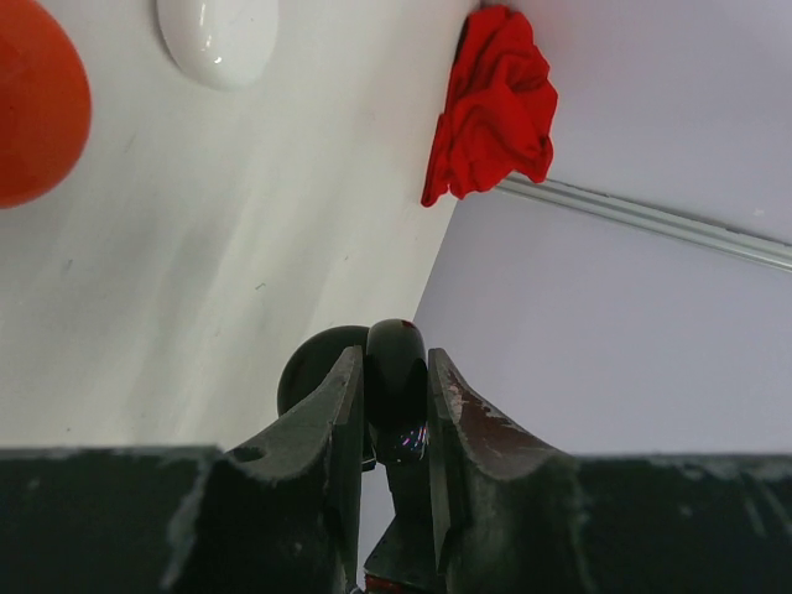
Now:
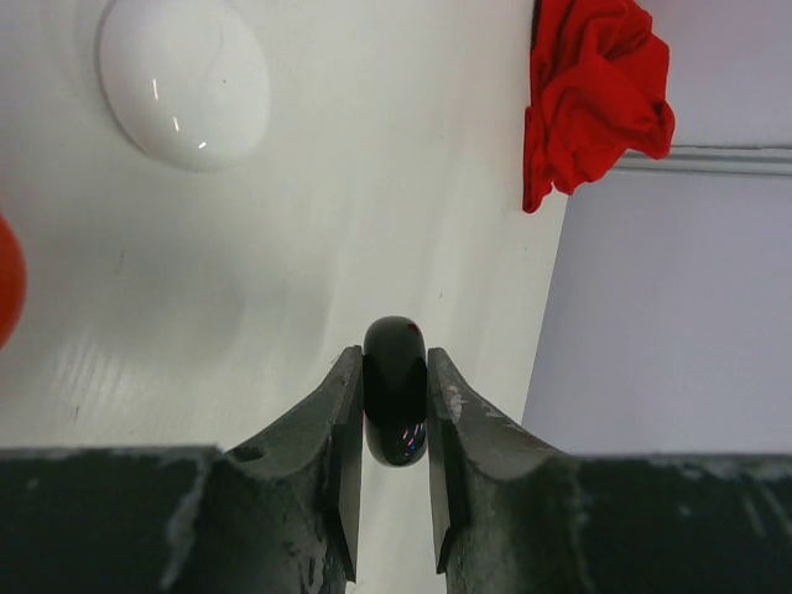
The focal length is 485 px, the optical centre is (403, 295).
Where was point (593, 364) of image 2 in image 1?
[452, 354]
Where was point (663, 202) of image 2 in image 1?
[531, 224]
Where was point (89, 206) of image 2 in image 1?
[119, 89]
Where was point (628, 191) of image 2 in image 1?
[504, 209]
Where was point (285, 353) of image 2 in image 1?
[226, 268]
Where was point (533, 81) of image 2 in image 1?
[450, 92]
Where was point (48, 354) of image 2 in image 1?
[62, 207]
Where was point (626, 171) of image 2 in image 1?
[504, 191]
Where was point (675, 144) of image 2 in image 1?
[548, 176]
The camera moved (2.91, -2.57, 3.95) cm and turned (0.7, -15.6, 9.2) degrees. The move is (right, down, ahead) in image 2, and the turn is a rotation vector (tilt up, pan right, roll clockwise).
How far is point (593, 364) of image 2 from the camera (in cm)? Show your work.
Same point in image 1: (452, 354)
Lens distortion: small
Corrected for the turn = (452, 354) rotated by (-0.7, 15.6, -9.2) degrees = (603, 344)
Shift in y = 344 - 364 = -20 px
Pixels from centre = 344 - 295 = 49 px
Depth = (focal length * move down - pixels from centre * move ahead) / shift = (485 * (-2.57) - 49 * 3.95) / (-20) = (-1246.45 - 193.55) / (-20) = -1440 / (-20) = 72.0 cm
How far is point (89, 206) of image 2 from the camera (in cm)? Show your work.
Same point in image 1: (119, 89)
Lens distortion: small
Corrected for the turn = (119, 89) rotated by (-0.7, 15.6, -9.2) degrees = (251, 151)
Shift in x = 251 - 89 = 162 px
Pixels from centre = 251 - 403 = -152 px
Depth = (focal length * move right - pixels from centre * move ahead) / shift = (485 * 2.91 - (-152) * 3.95) / 162 = (1411.35 - (-600.4)) / 162 = 2011.75 / 162 = 12.4 cm
